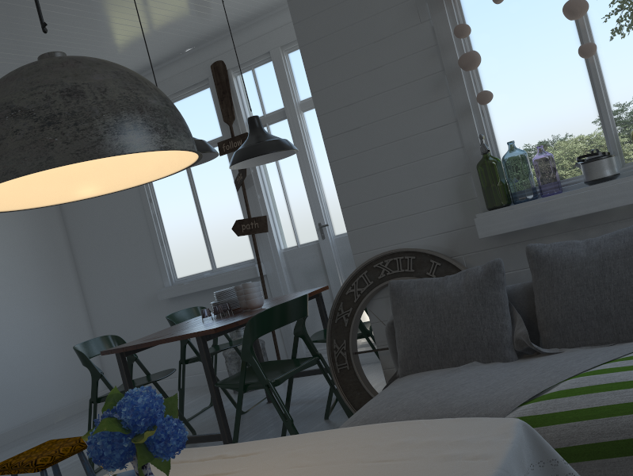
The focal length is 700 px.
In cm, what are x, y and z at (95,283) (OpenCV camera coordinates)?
(-281, 58, 895)

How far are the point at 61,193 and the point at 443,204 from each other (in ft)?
8.24

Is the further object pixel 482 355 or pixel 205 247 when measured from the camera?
pixel 205 247

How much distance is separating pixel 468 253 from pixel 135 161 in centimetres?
244

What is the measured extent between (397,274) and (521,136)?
105 centimetres

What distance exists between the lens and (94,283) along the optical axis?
895cm

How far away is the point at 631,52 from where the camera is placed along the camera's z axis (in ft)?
11.6

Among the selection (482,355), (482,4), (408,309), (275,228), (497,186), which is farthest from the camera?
(275,228)

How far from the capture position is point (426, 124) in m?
4.05

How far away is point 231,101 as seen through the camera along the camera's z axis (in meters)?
7.48

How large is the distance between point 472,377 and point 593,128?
1.52m

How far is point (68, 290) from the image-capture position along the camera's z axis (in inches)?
351

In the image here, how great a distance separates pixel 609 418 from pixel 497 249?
1624 millimetres

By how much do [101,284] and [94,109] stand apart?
25.4 feet

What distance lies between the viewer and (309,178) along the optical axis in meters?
7.17

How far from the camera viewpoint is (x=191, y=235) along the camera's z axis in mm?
8145

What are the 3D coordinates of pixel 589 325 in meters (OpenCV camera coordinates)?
(1.23, 0.39, 3.14)

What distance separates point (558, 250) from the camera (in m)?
3.33

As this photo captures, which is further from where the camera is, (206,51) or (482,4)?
(206,51)

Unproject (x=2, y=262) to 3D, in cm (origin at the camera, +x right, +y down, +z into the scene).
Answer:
(-367, 29, 823)

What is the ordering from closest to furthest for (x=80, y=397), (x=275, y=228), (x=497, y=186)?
(x=497, y=186), (x=275, y=228), (x=80, y=397)

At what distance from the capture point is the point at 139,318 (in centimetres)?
864

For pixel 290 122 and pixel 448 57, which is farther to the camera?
pixel 290 122
